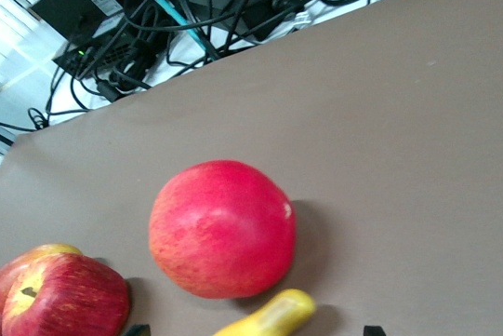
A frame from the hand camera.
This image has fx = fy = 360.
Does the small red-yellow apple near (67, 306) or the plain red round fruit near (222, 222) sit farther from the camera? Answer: The small red-yellow apple.
